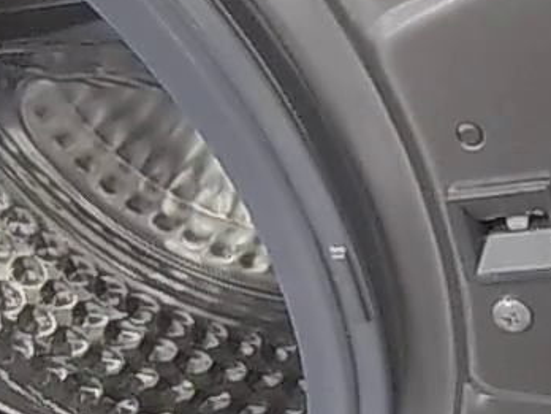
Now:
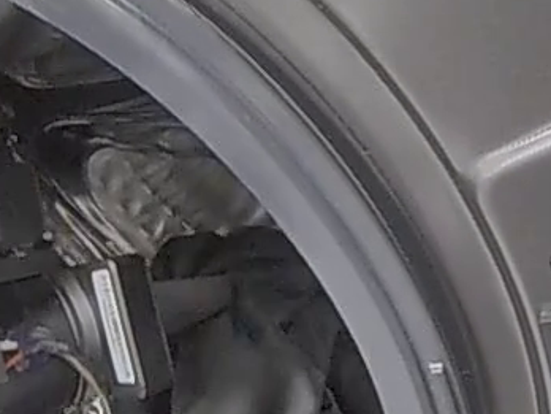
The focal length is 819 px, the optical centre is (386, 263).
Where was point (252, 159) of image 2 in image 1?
[143, 20]
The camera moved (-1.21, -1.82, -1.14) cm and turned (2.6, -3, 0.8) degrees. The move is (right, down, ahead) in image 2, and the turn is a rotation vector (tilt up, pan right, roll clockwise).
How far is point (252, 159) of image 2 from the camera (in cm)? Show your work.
Same point in image 1: (143, 20)
Lens distortion: too large to triangulate
Depth by eye ≈ 17.2 cm
